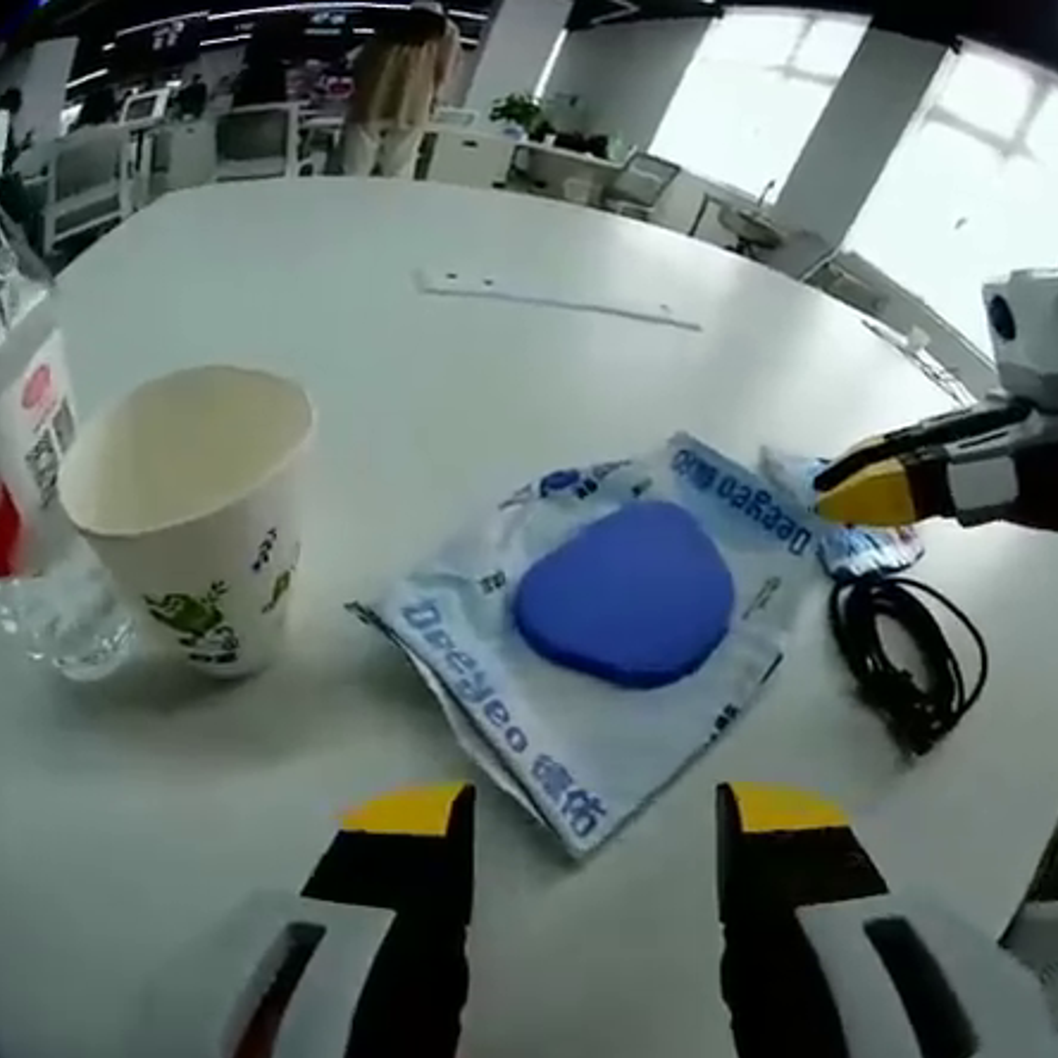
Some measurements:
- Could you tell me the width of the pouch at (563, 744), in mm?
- 129 mm or so.
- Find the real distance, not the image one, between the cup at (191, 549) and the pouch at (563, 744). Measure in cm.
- About 12.2 cm, straight-line.
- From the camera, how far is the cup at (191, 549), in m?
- 0.084 m or so.
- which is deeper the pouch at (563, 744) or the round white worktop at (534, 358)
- The round white worktop is more distant.
